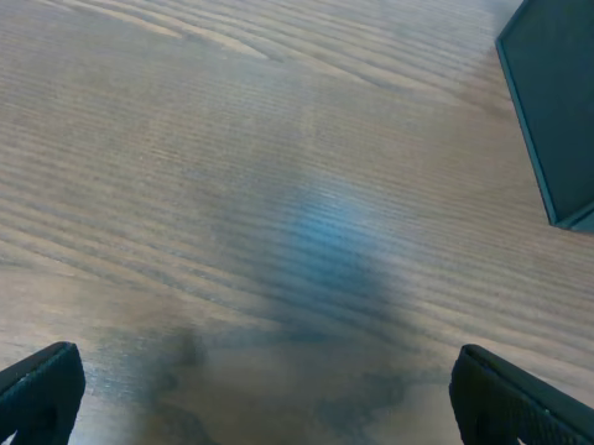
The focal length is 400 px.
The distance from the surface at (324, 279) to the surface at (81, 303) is 11.6 cm.
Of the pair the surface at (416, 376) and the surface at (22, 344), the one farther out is the surface at (416, 376).
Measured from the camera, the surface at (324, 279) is 20.5 cm away.
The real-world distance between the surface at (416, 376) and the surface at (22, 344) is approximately 17.6 cm.
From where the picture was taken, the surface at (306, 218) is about 22.1 cm away.
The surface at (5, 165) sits 19.8 cm from the camera.
